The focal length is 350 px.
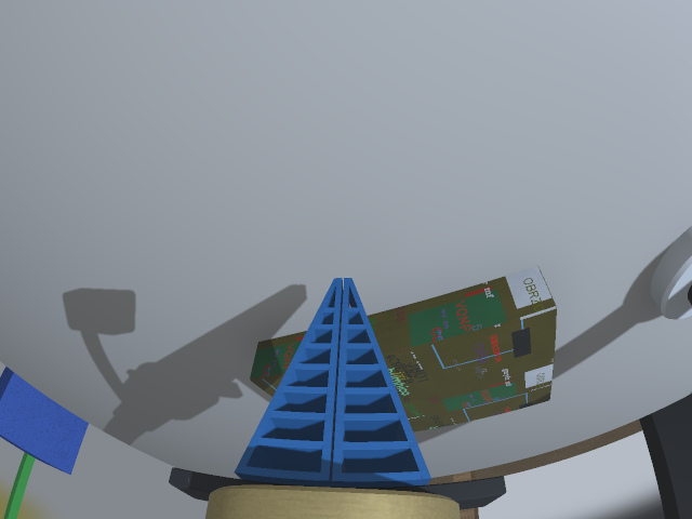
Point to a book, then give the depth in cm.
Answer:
[455, 351], 18.2 cm

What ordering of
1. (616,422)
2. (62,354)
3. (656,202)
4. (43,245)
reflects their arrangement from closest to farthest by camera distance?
(656,202) → (43,245) → (62,354) → (616,422)

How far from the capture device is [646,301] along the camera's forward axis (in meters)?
0.20

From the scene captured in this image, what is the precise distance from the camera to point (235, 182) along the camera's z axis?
153 mm

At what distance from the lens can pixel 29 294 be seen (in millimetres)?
231

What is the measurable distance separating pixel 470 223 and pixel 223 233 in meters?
0.12

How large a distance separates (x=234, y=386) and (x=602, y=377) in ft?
1.19

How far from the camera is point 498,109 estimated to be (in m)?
0.12

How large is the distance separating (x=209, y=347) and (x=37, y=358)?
0.33m

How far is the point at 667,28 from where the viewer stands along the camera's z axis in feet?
0.27

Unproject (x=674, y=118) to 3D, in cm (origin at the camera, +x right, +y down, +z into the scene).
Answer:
(16.2, -7.0, 10.8)

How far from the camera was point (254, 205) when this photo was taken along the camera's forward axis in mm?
161

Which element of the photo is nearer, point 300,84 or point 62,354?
point 300,84

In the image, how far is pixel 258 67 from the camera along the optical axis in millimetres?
117

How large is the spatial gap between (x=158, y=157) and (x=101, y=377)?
13.14 inches

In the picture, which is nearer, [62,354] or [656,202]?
[656,202]

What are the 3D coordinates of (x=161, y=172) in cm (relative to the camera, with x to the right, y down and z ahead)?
(-8.9, -4.2, 14.9)

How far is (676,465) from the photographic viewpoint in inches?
46.27
